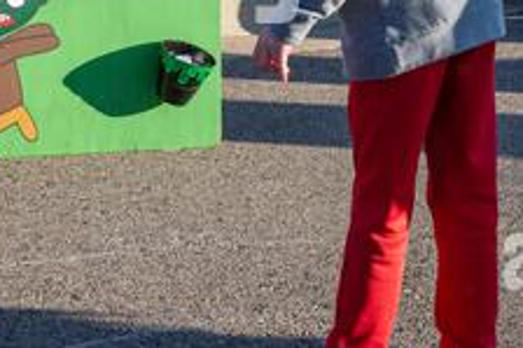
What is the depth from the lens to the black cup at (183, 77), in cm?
585.2
